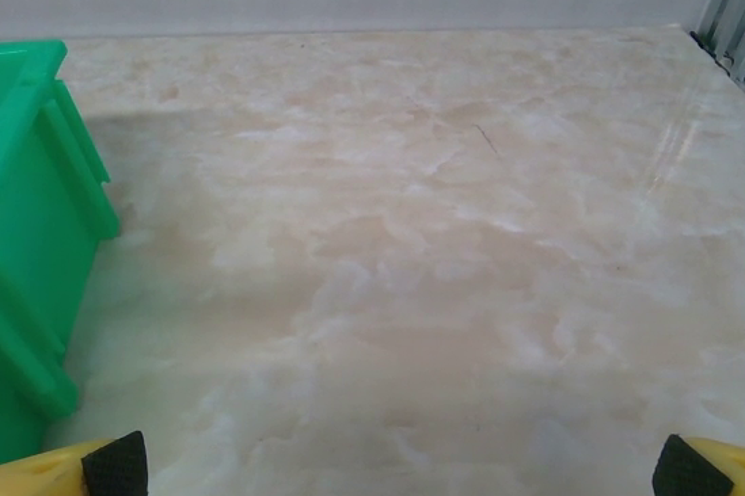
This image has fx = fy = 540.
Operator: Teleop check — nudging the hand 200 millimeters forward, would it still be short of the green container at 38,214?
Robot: No.
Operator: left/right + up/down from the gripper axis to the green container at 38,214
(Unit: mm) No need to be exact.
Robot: Left 126 millimeters; up 7 millimeters.
